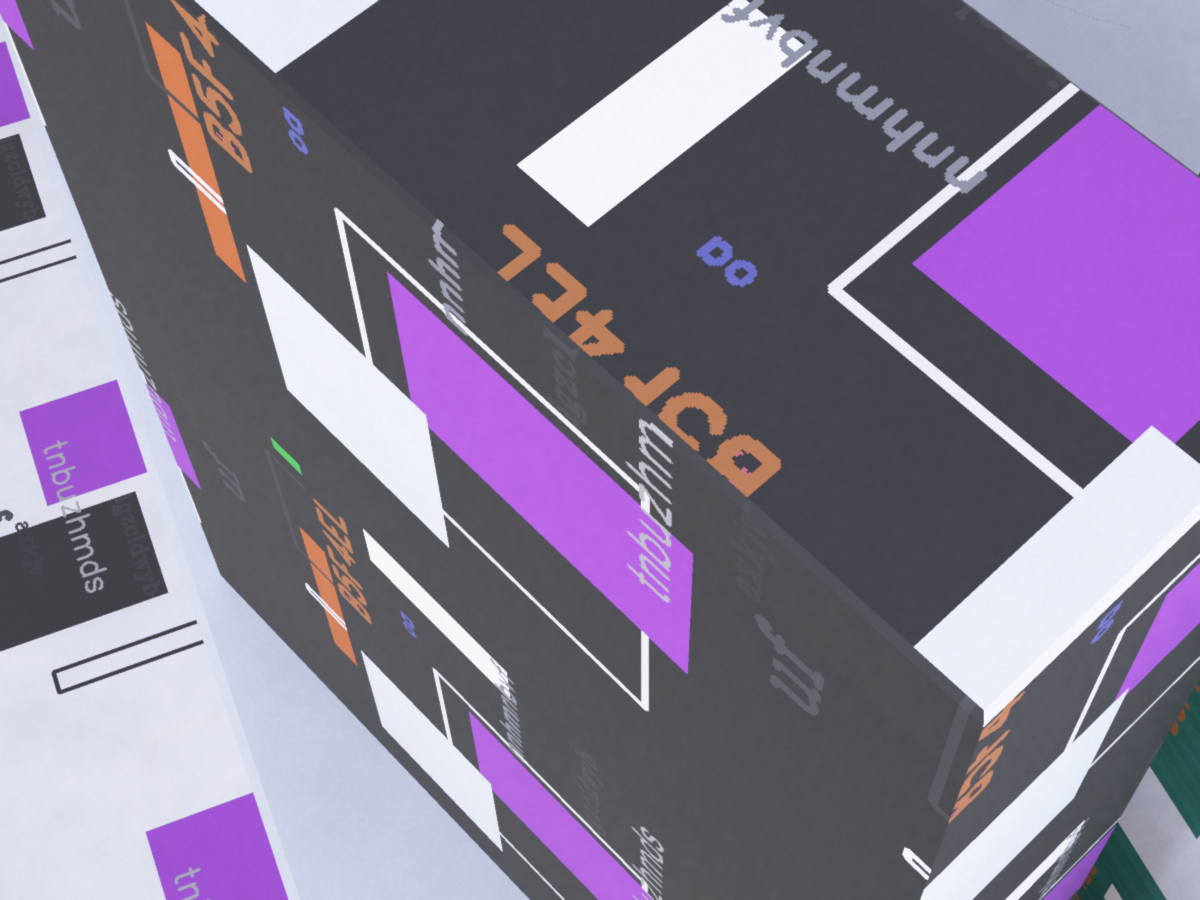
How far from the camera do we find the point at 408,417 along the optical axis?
249 millimetres

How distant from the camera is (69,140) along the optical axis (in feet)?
0.946

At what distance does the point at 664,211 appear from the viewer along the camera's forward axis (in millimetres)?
202

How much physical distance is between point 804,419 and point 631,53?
0.044 metres

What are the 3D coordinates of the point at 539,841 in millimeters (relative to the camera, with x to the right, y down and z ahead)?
(-10, 62, 345)

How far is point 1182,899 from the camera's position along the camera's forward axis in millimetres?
308

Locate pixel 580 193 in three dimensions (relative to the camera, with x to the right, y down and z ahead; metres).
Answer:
(-0.002, -0.024, 0.203)

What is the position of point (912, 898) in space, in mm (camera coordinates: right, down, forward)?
(32, 46, 220)

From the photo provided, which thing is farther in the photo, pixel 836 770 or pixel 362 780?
pixel 362 780

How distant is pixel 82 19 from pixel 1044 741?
0.134m

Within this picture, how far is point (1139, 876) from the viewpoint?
0.321 meters

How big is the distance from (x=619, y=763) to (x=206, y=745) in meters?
1.079

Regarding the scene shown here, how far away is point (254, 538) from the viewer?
1.202 feet

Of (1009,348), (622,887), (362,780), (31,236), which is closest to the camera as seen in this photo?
(1009,348)

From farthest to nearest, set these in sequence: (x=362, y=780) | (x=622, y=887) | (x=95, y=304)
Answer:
(x=95, y=304) > (x=362, y=780) > (x=622, y=887)

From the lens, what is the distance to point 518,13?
0.702 ft

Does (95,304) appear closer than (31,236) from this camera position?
Yes

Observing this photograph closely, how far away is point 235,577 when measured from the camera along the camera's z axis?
40.5 centimetres

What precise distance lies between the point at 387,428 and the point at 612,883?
0.320 ft

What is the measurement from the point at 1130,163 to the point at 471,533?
0.094 metres

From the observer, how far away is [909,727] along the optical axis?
0.190 metres

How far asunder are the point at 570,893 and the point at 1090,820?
0.100m
